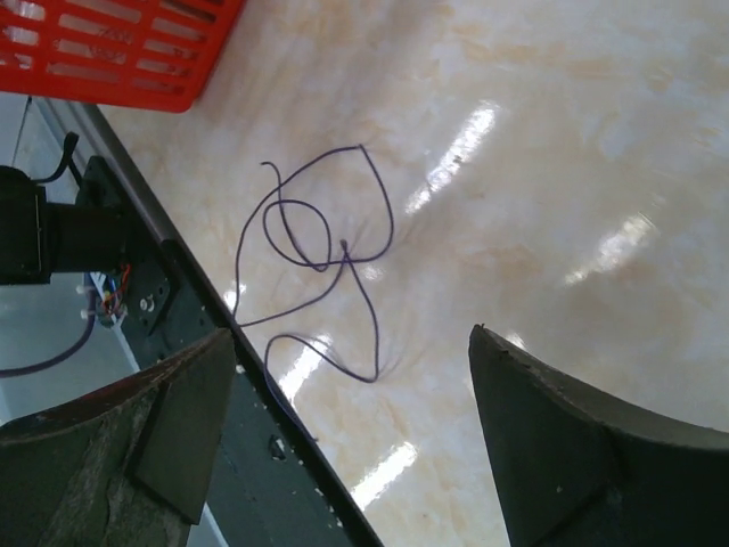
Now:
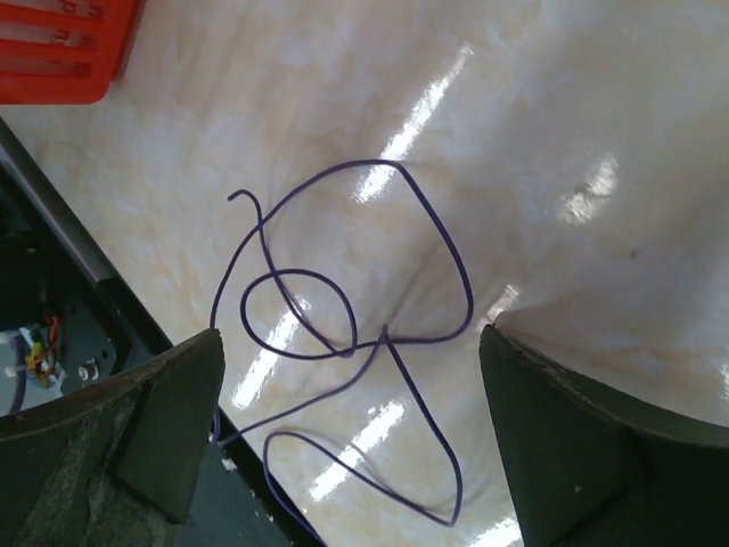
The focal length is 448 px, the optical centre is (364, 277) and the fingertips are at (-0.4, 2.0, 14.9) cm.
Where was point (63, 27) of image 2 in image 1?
[173, 64]
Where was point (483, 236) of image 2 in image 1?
[405, 189]
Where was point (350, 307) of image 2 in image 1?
[329, 230]
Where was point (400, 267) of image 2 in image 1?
[360, 213]
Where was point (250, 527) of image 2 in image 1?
[250, 416]
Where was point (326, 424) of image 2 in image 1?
[309, 326]
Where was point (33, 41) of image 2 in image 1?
[153, 71]
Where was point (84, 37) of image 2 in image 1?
[184, 70]
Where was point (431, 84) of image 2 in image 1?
[384, 103]
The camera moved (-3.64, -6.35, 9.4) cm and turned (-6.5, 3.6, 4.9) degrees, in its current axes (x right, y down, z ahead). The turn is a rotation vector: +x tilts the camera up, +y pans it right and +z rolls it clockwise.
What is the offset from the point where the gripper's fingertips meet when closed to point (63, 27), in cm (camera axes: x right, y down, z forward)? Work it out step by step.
Match in image 1: (173, 64)
Lens distortion: small
With the camera's turn undone = (173, 64) rotated by (6.5, -3.6, -4.9) degrees = (104, 10)
Shift in x = 104 - 63 = 41 px
Pixels from centre = 104 - 364 = -260 px
Depth = (focal length * move right - pixels from centre * move ahead) / shift = (448 * (-3.64) - (-260) * 9.4) / 41 = (-1630.72 - (-2444)) / 41 = 813.28 / 41 = 19.8 cm
Right of the camera ≈ -13.5 cm
Down from the camera ≈ -11.2 cm
From the fingertips = (right, down, depth) - fingertips = (-13.5, -11.2, 19.8) - (-0.4, 2.0, 14.9) = (-13.1, -13.2, 4.9) cm
Between the fingers? no
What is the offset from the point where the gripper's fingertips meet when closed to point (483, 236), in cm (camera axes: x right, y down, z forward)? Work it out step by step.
Match in image 1: (405, 189)
Lens distortion: small
With the camera's turn undone = (405, 189) rotated by (6.5, -3.6, -4.9) degrees = (367, 133)
Shift in x = 367 - 483 = -116 px
Pixels from centre = 367 - 364 = 3 px
Depth = (focal length * move right - pixels from centre * move ahead) / shift = (448 * (-3.64) - 3 * 9.4) / (-116) = (-1630.72 - 28.2) / (-116) = -1658.92 / (-116) = 14.3 cm
Right of the camera = (x - centre x) * depth / focal length = (483 - 364) * 14.3 / 448 = 3.8 cm
Down from the camera = (y - centre y) * depth / focal length = (236 - 277) * 14.3 / 448 = -1.3 cm
From the fingertips = (right, down, depth) - fingertips = (3.8, -1.3, 14.3) - (-0.4, 2.0, 14.9) = (4.2, -3.3, -0.6) cm
Between the fingers? no
